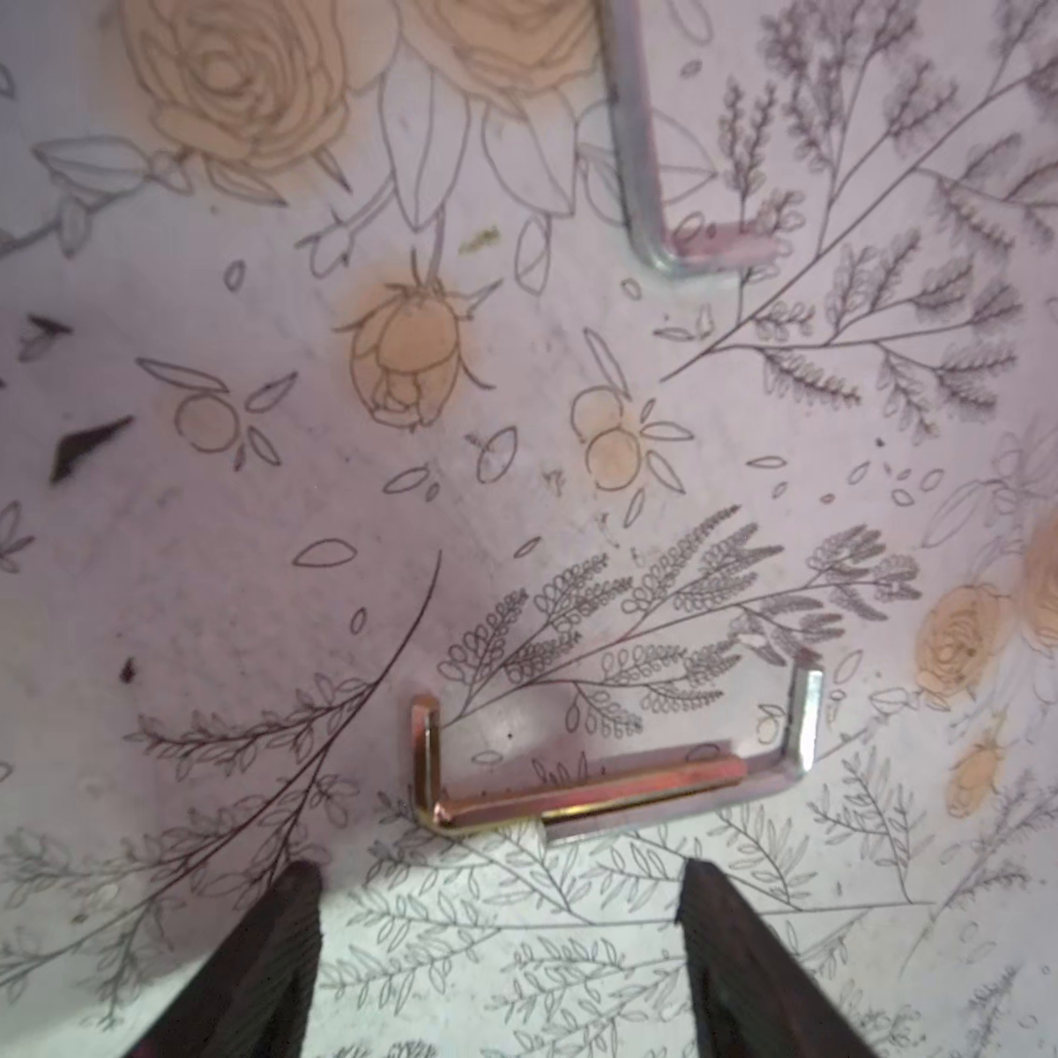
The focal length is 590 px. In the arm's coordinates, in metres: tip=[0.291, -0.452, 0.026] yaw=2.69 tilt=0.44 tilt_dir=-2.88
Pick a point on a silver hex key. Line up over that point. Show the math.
Silver hex key: pixel (775, 774)
Where the gripper would land: (471, 840)
Offset right in the image ≈ 0.068 m
Offset up in the image ≈ 0.000 m
Image right, in the arm's axes = (cos(yaw), sin(yaw)) = (cos(2.69), sin(2.69)) = (-0.900, 0.436)
Image up, in the arm's axes = (-sin(yaw), cos(yaw)) = (-0.436, -0.900)
Move = offset right × image right + offset up × image up = 0.068 × (-0.900, 0.436) + 0.000 × (-0.436, -0.900) = (-0.061, 0.030) m
Goal = tip + move = (0.291, -0.452) + (-0.061, 0.030) = (0.230, -0.422) m
Distance to move = √((-0.061)² + 0.030²) = 0.068 m
Already lined up (within 0.02 m)? 0.068 ≥ 0.02, so no
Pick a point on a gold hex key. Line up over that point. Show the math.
Gold hex key: pixel (561, 800)
Where the gripper would land: (471, 840)
Offset right in the image ≈ 0.017 m
Offset up in the image ≈ 0.005 m
Image right, in the arm's axes = (cos(yaw), sin(yaw)) = (cos(2.69), sin(2.69)) = (-0.900, 0.436)
Image up, in the arm's axes = (-sin(yaw), cos(yaw)) = (-0.436, -0.900)
Move = offset right × image right + offset up × image up = 0.017 × (-0.900, 0.436) + 0.005 × (-0.436, -0.900) = (-0.017, 0.003) m
Goal = tip + move = (0.291, -0.452) + (-0.017, 0.003) = (0.274, -0.449) m
Distance to move = √((-0.017)² + 0.003²) = 0.017 m
Already lined up (within 0.02 m)? 0.017 < 0.02, so yes
